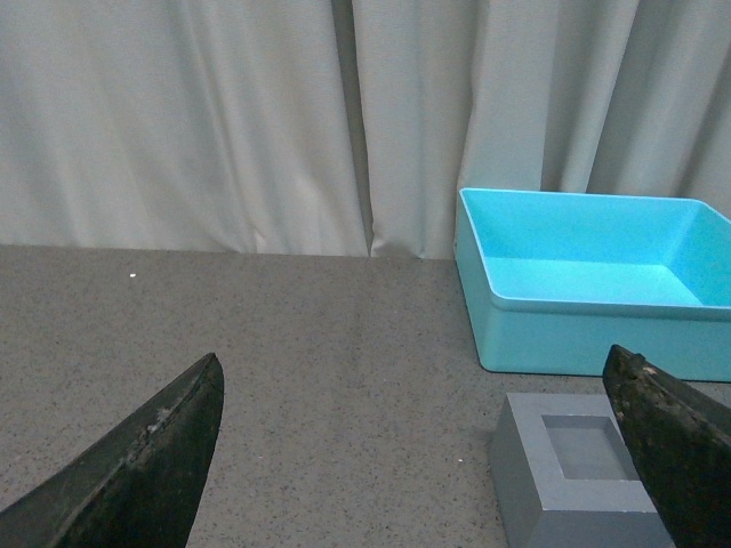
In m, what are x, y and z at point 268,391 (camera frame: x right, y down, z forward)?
(-0.092, 0.106, 0.437)

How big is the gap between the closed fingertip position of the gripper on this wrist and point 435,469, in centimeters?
30.6

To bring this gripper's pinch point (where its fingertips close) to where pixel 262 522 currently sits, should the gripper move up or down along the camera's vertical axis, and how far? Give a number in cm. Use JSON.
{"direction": "down", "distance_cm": 15.8}

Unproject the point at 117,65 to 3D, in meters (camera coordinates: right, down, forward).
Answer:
(-0.279, -0.243, 0.509)

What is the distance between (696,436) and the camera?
75 mm

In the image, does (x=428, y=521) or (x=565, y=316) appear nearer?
(x=428, y=521)

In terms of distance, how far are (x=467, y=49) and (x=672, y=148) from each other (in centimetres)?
29.9

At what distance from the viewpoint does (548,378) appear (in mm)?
461

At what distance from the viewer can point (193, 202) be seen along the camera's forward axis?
23.79 inches

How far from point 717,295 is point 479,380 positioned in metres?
0.341

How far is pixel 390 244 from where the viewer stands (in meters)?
0.625

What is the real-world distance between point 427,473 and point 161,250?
48.8 cm

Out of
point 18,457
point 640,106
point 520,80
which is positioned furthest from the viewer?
point 640,106

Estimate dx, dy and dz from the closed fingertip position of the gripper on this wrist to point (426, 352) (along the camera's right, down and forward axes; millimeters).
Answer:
(56, 58, 387)

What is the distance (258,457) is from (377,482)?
100 mm

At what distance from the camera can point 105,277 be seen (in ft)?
1.935

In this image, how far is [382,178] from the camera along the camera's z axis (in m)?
0.562

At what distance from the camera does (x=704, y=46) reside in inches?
19.71

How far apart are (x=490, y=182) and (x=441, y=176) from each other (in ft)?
0.207

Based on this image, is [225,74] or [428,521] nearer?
[428,521]

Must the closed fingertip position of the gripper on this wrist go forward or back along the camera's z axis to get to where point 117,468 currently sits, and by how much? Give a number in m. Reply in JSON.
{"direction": "back", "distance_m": 0.037}

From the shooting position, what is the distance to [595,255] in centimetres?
64.2

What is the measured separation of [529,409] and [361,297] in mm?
283

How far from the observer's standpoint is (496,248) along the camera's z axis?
63.6cm

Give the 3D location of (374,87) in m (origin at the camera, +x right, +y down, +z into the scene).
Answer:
(0.010, -0.214, 0.503)

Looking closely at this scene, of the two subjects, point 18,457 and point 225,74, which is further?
point 225,74

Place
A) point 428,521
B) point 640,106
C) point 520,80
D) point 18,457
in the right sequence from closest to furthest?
point 428,521 < point 18,457 < point 520,80 < point 640,106
